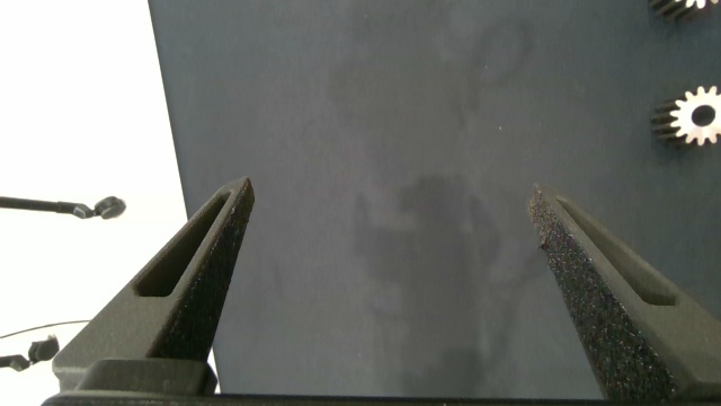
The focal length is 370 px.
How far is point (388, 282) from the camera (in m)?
0.352
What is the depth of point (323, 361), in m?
0.374
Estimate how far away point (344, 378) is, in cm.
37.1
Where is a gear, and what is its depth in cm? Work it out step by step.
Position in the image: (687, 117)
Endpoints: (686, 93), (686, 143)
Apparent size = 143 − 93 = 50 px
Actual size ≈ 3.7 cm
Distance from the camera = focal length × actual size ÷ apparent size = 370 × 3.7 ÷ 50 = 27.4 cm
